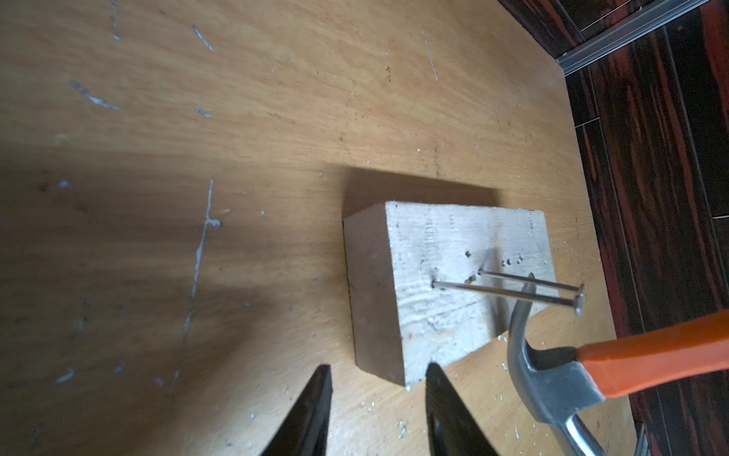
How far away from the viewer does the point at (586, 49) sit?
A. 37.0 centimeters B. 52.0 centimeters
B
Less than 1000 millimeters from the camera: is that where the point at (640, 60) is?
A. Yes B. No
A
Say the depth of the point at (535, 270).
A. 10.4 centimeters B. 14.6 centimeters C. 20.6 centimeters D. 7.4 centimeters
C
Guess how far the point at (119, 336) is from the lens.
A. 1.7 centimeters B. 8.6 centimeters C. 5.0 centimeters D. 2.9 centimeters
B
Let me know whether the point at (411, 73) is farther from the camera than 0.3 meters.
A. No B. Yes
A
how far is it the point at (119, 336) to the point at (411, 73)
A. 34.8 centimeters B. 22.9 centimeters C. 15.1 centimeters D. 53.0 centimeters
B
